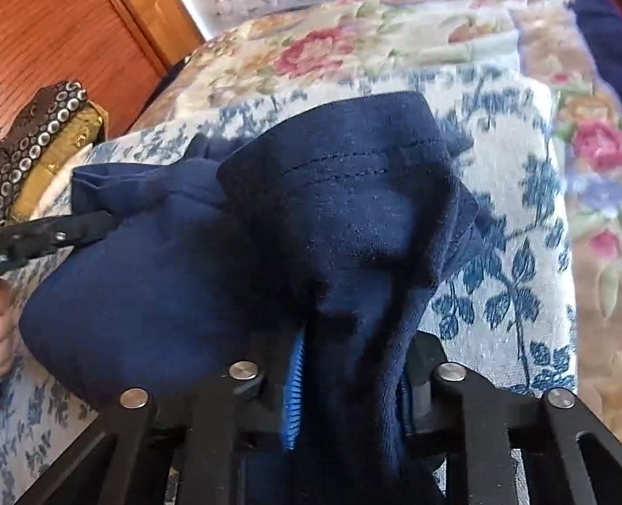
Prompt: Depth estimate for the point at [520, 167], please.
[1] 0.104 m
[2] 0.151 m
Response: 2

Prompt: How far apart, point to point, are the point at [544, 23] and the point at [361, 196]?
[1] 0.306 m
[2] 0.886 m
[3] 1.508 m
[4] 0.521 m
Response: 2

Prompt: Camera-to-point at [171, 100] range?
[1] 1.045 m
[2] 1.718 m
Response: 1

